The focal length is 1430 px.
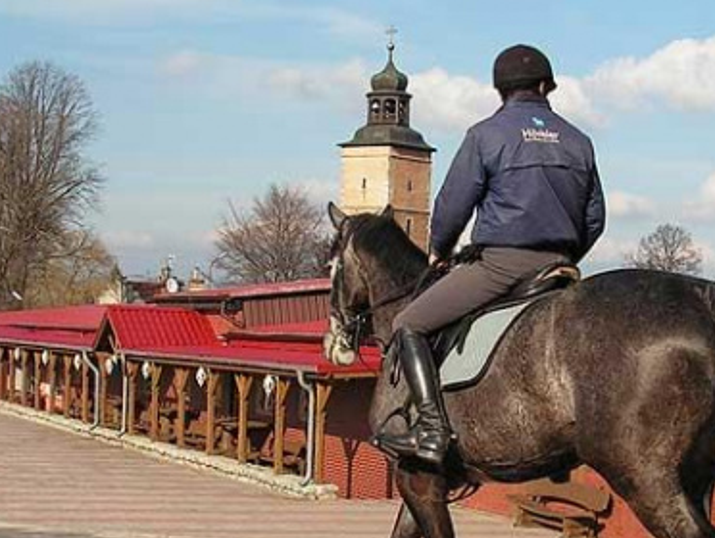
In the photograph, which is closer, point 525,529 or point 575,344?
point 575,344

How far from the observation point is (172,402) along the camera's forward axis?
38.7 meters

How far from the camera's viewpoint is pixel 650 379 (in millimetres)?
6244

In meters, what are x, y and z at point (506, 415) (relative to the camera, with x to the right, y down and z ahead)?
(0.71, 0.70, 6.79)

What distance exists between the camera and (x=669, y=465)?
621 cm

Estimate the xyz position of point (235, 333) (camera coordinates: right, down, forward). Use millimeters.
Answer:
(-3143, 1662, 36785)

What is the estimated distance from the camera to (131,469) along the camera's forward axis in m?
31.0

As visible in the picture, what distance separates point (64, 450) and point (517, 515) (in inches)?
636

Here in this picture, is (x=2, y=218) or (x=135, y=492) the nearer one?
(x=135, y=492)

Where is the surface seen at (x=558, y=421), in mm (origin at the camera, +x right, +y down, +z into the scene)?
(939, 714, 6616)

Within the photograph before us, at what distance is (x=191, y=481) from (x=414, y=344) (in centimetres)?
2231

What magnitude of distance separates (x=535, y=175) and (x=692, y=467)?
165cm

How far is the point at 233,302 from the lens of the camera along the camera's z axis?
44.6 m

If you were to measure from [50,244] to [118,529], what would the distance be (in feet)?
197

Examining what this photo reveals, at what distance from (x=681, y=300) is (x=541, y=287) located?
0.77 m

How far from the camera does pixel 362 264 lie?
26.2 ft

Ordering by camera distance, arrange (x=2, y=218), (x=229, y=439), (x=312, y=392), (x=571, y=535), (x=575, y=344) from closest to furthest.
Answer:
1. (x=575, y=344)
2. (x=571, y=535)
3. (x=312, y=392)
4. (x=229, y=439)
5. (x=2, y=218)

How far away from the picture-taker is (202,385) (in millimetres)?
33657

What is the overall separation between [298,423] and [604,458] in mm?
23367

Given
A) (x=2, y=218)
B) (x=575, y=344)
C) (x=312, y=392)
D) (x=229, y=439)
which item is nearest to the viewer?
(x=575, y=344)

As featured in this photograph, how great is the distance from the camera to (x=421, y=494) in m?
7.23

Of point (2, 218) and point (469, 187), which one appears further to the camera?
point (2, 218)

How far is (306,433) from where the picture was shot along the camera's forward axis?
91.3 feet
